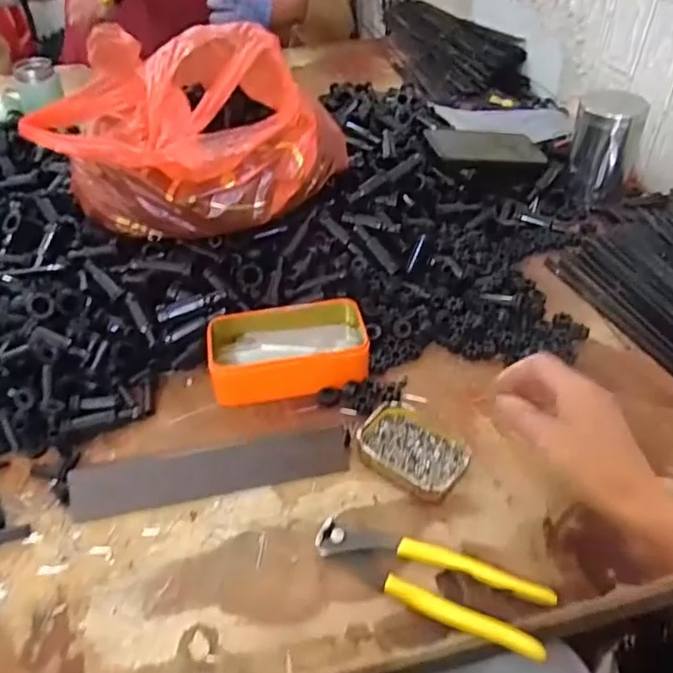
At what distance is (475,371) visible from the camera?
58.1 cm

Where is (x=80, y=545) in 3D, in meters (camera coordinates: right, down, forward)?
(-0.194, 0.159, 0.461)

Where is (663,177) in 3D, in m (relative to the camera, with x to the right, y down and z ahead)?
(0.410, -0.200, 0.764)

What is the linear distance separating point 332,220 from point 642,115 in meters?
0.39

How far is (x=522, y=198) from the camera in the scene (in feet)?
2.51

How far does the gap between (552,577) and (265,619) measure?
0.20 metres

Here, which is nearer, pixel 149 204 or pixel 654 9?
pixel 149 204

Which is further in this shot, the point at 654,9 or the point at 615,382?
the point at 654,9

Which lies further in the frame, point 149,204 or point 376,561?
point 149,204

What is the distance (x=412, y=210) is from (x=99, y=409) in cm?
39.7

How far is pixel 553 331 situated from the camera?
0.60 metres

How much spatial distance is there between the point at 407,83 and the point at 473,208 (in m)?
0.41

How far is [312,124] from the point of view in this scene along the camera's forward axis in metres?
0.55

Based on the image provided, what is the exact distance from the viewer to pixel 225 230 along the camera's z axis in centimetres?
58.3

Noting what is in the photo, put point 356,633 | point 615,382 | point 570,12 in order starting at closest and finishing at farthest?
point 356,633 → point 615,382 → point 570,12

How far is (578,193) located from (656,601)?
1.715 feet

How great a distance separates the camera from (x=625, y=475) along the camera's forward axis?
1.254ft

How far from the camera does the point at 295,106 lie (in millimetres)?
513

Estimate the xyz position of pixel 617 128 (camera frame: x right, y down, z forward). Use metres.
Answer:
(0.330, -0.245, 0.714)

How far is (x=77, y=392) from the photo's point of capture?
538 millimetres

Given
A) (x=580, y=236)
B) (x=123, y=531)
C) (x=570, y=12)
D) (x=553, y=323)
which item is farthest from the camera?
(x=570, y=12)

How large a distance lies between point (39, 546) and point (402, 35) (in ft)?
3.71

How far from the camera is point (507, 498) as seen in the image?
1.575 ft
